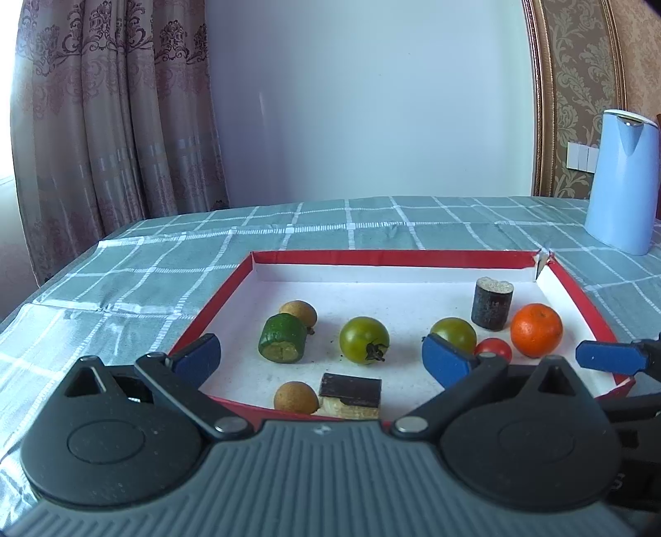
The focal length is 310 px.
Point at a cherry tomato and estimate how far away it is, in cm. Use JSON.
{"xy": [363, 336], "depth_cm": 19.8}
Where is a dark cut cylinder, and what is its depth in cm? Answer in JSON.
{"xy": [492, 300], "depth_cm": 21.9}
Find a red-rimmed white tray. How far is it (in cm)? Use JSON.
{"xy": [409, 289], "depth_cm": 29.2}
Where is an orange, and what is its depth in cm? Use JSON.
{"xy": [536, 329], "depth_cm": 18.1}
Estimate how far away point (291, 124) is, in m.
1.100
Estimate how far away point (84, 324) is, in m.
0.266
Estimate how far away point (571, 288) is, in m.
0.216
